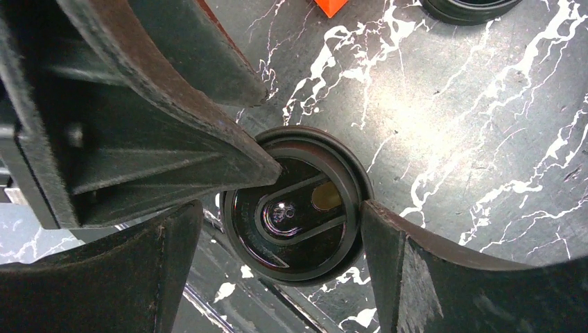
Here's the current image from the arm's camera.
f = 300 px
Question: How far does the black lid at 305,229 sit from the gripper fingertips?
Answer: About 1.9 centimetres.

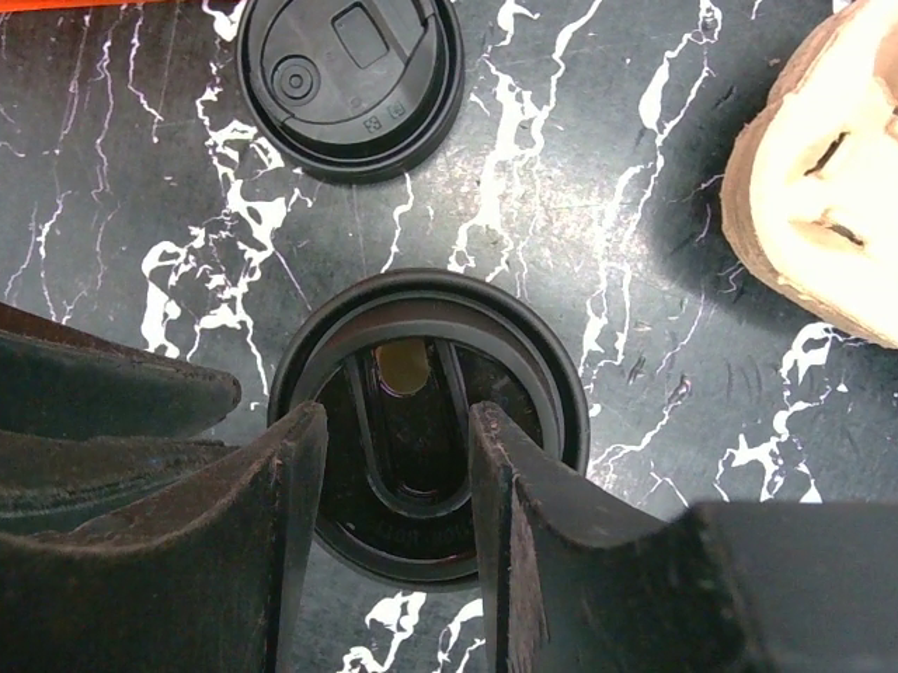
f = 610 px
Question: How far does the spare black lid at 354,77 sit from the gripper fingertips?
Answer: About 13.8 centimetres.

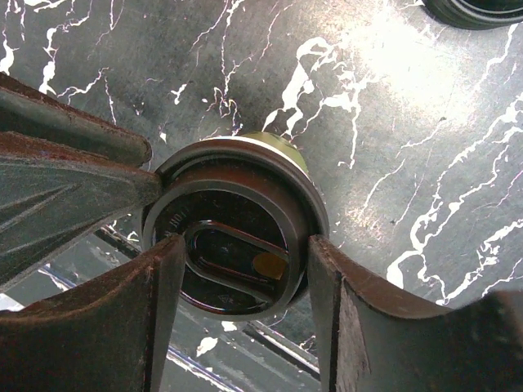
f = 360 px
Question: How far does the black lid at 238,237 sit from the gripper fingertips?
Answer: About 0.5 centimetres.

